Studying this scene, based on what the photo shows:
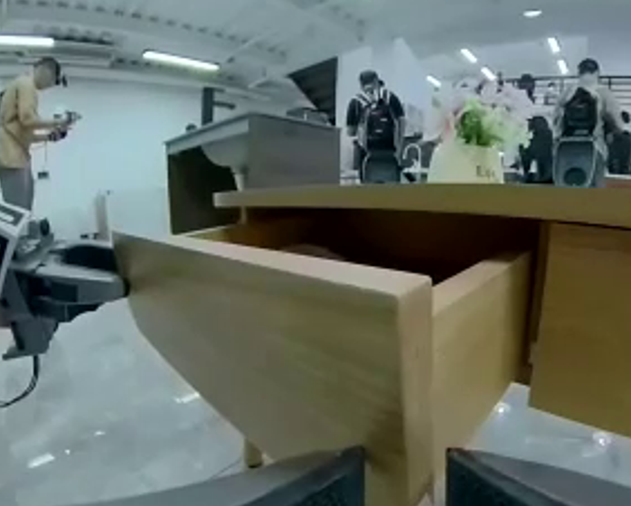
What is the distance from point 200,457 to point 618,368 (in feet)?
2.196

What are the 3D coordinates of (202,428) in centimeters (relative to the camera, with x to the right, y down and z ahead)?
(-24.8, 35.1, 66.0)

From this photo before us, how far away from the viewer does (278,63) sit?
5.480m

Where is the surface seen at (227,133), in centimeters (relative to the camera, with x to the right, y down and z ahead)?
(-34.2, -44.8, 129.9)

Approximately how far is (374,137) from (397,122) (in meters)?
0.231

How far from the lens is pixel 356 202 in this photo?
0.744 feet

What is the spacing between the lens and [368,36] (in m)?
4.405

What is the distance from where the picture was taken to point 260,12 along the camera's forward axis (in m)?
4.082

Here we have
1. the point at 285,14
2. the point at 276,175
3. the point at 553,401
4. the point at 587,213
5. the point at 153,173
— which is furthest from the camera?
the point at 153,173

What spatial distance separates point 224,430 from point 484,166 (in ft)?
2.250

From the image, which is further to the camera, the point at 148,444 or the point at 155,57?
the point at 155,57

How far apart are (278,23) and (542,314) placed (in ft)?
17.385

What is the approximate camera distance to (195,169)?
181.7 centimetres

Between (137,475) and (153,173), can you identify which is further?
(153,173)

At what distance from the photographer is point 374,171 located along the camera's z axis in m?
2.683

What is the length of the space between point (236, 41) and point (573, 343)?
5.972 meters

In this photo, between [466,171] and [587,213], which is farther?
[466,171]

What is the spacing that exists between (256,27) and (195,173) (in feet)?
12.508

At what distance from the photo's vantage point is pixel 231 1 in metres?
3.806

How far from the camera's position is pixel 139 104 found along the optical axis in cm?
539.7

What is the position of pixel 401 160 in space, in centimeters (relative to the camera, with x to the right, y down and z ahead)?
(68.8, -78.6, 273.3)

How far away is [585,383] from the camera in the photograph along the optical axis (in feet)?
0.441

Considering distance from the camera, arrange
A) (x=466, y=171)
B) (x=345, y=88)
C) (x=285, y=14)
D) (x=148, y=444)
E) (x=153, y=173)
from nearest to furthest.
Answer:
(x=466, y=171) < (x=148, y=444) < (x=285, y=14) < (x=345, y=88) < (x=153, y=173)
